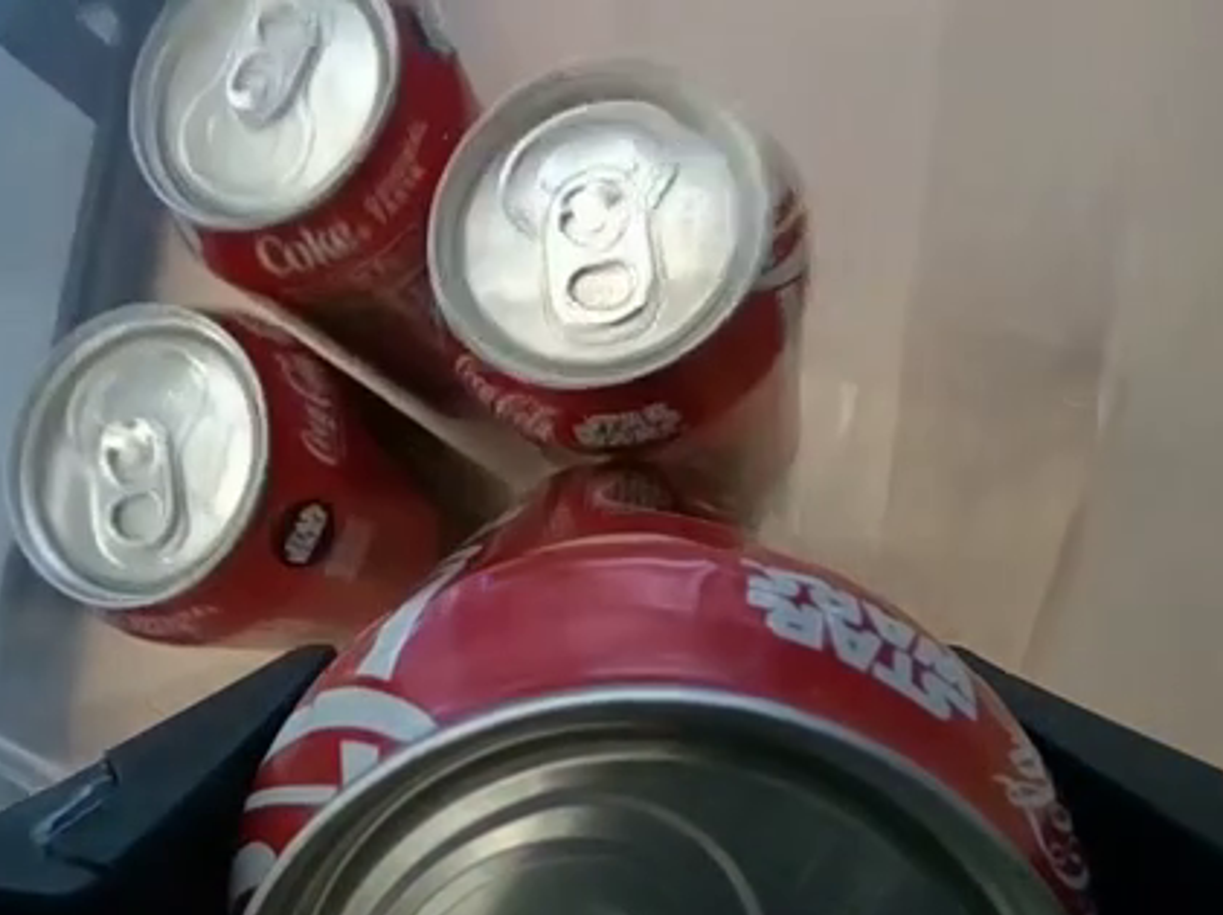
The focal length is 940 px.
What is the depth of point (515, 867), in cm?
6.8
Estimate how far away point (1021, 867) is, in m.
0.07
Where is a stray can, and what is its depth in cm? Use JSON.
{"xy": [652, 811], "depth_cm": 6.7}
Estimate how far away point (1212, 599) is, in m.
0.22
